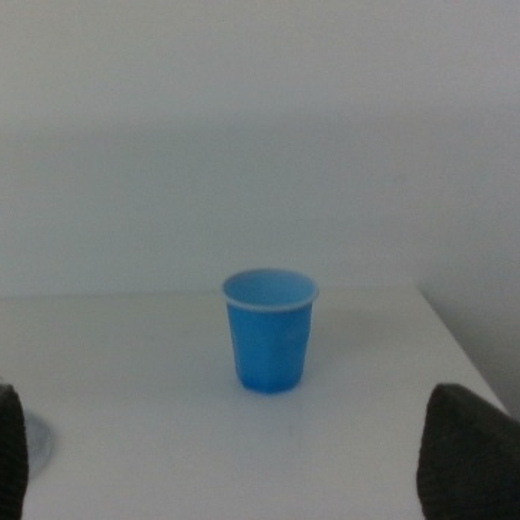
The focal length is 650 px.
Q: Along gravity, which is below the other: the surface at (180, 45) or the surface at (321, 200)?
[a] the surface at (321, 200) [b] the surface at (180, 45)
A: a
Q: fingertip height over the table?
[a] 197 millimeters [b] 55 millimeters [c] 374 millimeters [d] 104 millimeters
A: a
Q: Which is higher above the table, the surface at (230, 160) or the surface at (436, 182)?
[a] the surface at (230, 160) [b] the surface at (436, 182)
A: a
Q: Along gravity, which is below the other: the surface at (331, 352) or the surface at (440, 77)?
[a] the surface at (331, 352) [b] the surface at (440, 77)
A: a
